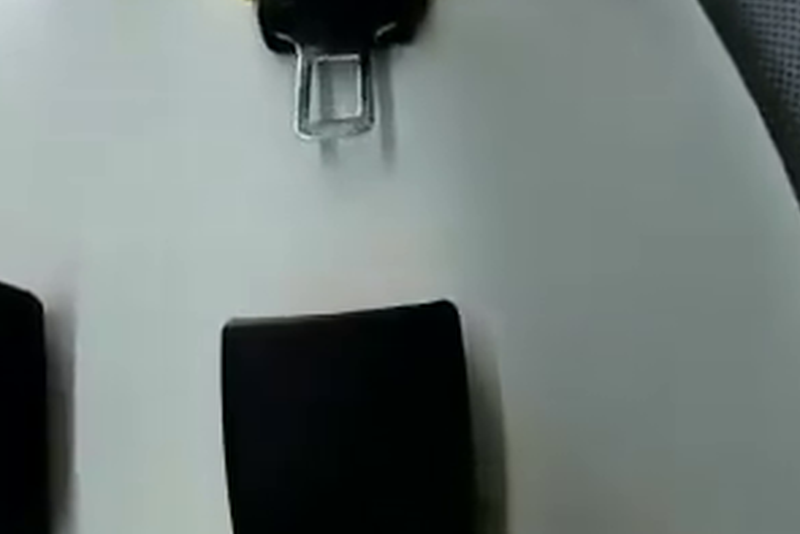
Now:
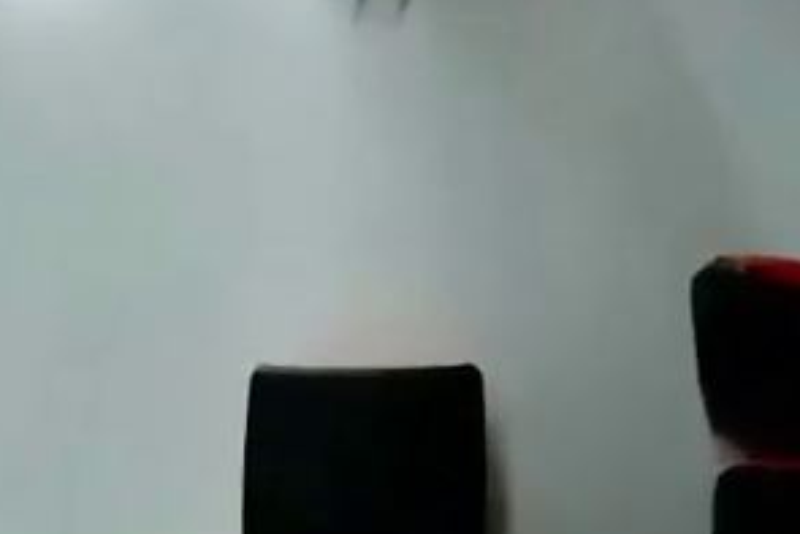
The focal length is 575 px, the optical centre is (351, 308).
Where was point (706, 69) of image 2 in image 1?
out of view
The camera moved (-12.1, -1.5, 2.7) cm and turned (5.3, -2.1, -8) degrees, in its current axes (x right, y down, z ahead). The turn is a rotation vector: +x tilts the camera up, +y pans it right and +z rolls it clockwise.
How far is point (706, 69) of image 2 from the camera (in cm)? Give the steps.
Match in image 1: out of view, so can't triangulate
Depth by eye: about 17.6 cm
